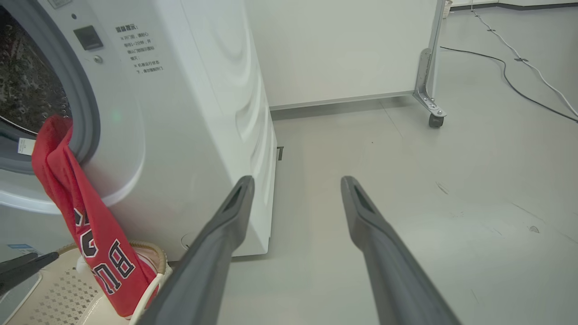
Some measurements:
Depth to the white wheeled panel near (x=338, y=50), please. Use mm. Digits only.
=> 761
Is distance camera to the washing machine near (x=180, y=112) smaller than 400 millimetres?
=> Yes
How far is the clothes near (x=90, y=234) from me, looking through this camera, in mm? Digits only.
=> 340
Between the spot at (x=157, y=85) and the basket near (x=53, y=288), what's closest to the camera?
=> spot at (x=157, y=85)
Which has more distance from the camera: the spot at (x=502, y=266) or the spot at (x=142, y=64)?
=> spot at (x=502, y=266)
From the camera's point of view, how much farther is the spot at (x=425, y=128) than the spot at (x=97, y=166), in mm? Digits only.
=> 458
